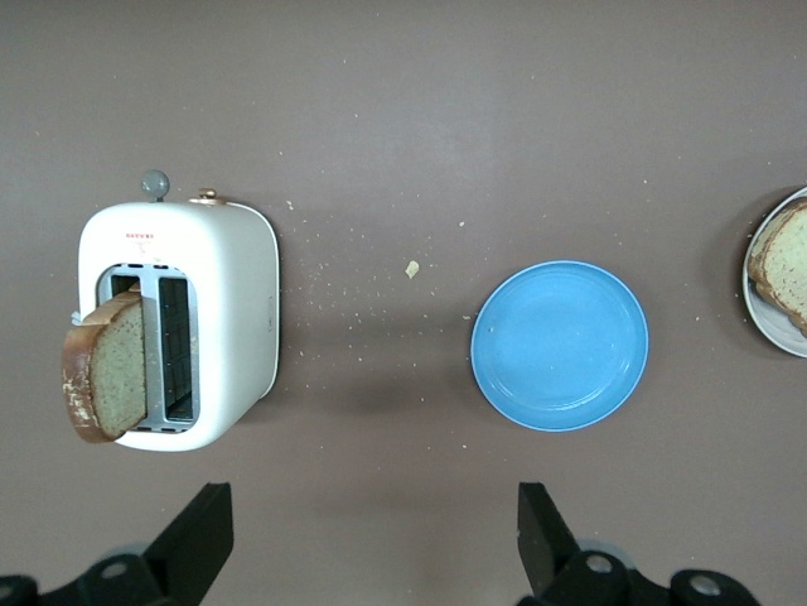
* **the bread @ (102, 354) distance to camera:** 36.6 centimeters
